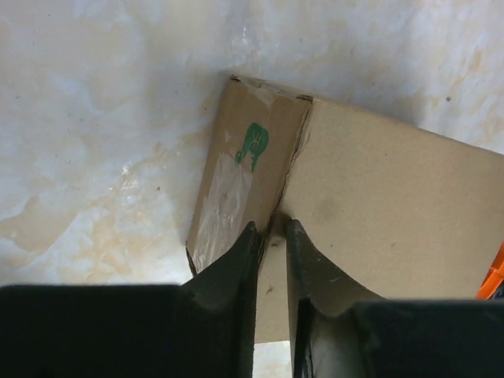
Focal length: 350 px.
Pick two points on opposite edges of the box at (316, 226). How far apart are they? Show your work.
Real size ≈ 18.8 cm
Edges: (200, 192), (484, 277)
Size in pixels = √((484 - 200)² + (277 - 192)²) = 296 px
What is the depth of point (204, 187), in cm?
22.0
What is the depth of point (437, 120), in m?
0.306
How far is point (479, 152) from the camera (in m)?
0.182
